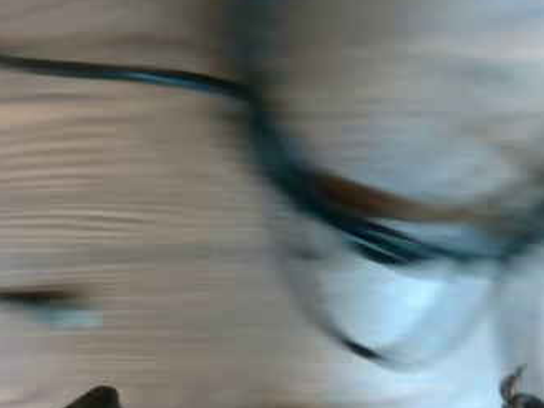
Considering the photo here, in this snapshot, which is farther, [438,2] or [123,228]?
[123,228]

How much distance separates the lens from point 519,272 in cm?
21.3

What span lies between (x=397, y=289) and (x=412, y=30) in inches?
4.27

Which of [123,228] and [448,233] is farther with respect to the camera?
[123,228]

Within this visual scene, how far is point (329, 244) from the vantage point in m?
0.220

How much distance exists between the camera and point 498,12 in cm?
16.3

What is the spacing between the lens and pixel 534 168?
188 mm

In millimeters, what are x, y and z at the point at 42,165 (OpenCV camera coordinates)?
(-90, -15, 220)

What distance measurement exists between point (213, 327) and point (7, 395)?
14.1cm

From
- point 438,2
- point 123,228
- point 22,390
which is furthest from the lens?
point 22,390

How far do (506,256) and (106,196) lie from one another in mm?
163

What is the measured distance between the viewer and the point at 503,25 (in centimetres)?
16.4

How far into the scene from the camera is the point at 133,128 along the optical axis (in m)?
0.205

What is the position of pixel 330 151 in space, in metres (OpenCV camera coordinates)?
(0.022, -0.019, 0.197)

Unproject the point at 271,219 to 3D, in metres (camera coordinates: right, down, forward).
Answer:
(0.000, 0.006, 0.218)

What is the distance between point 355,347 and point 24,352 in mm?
172

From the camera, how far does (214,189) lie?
21.4 centimetres

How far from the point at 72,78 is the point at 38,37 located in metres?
0.016

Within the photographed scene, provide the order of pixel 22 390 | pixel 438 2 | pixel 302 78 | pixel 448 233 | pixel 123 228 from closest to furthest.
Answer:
pixel 438 2 < pixel 302 78 < pixel 448 233 < pixel 123 228 < pixel 22 390

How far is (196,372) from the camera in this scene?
10.83 inches

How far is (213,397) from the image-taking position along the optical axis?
0.932 feet

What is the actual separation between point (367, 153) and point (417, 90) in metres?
0.029
